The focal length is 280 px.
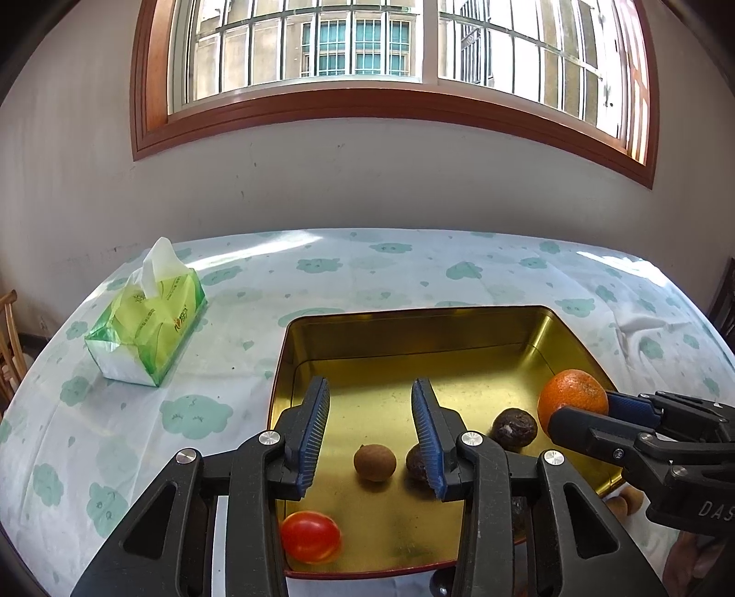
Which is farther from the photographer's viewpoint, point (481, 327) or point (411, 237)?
point (411, 237)

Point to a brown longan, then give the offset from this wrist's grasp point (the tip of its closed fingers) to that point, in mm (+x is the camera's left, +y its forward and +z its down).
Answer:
(374,461), offset (-3, 17, 52)

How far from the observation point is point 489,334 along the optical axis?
0.803 feet

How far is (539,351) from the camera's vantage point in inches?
9.66

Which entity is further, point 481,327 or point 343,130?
point 343,130

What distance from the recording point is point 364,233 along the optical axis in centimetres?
49.3

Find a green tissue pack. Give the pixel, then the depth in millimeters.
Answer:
[147,321], 201 millimeters

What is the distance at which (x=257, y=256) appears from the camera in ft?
1.382

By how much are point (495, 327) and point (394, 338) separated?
0.095m

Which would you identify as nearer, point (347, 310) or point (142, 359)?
point (142, 359)

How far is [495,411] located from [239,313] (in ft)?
0.912

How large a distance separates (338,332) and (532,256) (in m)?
0.410

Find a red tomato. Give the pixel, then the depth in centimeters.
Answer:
[311,537], 10.5 centimeters

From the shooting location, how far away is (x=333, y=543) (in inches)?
4.28

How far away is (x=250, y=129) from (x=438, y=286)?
0.523 m

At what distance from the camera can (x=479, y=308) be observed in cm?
22.8

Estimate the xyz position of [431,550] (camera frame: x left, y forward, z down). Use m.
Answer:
(-0.036, 0.117, 0.138)

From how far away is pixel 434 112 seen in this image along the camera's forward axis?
469 millimetres

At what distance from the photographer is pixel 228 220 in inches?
23.63

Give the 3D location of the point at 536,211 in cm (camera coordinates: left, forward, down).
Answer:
(-42.0, 59.0, -25.2)

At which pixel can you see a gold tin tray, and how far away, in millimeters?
(413,330), 234 millimeters
